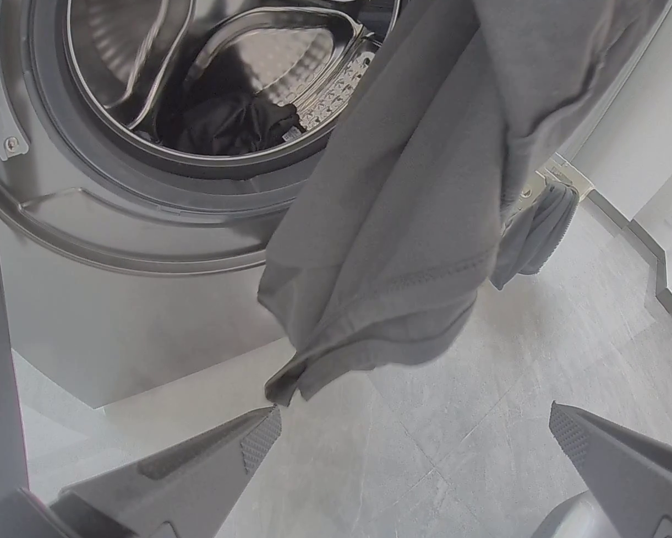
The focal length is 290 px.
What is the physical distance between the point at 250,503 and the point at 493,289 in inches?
29.60

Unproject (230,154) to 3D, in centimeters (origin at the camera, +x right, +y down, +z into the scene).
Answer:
(-13.1, -13.4, 33.2)

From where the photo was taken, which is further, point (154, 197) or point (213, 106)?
point (213, 106)

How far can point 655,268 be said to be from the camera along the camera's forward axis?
4.153 ft

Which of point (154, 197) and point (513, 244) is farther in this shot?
point (513, 244)

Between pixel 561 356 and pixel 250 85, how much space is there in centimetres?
96.3

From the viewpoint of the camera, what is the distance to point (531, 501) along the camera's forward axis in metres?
0.37

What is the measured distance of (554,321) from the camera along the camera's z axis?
69.5 cm

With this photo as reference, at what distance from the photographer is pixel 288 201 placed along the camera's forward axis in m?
0.29

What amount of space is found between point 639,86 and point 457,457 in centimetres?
249.4

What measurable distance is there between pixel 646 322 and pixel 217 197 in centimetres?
167.8

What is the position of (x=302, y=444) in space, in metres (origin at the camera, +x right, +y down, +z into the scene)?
(-0.063, 0.272, 0.416)

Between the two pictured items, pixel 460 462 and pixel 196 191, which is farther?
pixel 460 462

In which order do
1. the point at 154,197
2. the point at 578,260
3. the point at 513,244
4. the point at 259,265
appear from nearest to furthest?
the point at 154,197 < the point at 259,265 < the point at 513,244 < the point at 578,260

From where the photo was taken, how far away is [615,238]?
134.3cm

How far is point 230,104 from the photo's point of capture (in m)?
0.34

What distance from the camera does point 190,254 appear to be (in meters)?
0.27

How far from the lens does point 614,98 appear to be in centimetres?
119.4

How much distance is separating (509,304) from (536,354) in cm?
16.4

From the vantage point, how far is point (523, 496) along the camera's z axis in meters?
0.38

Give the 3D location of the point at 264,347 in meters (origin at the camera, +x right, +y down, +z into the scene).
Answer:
(-0.128, 0.135, 0.499)

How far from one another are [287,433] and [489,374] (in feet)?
1.43

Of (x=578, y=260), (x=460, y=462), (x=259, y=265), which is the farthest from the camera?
(x=578, y=260)
